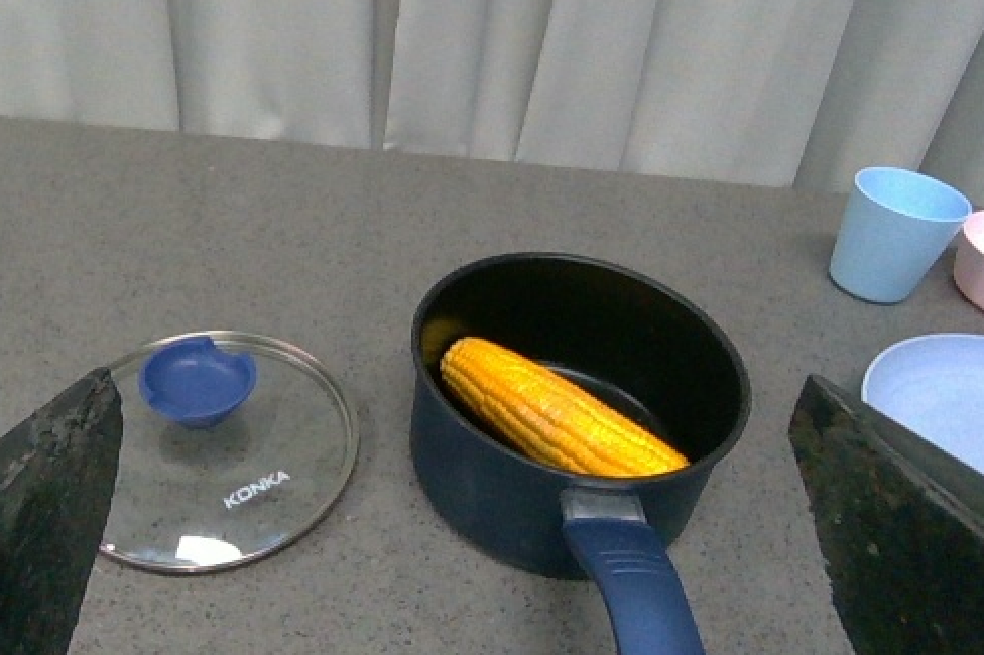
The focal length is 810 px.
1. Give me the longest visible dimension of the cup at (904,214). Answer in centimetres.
Roughly 10.5 centimetres.
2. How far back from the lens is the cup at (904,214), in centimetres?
I'd say 55.5 centimetres.
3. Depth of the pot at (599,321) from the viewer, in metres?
Close to 0.480 metres.
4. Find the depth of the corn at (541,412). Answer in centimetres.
It's 39.8 centimetres away.
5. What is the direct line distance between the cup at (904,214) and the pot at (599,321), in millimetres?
Roughly 255 millimetres.
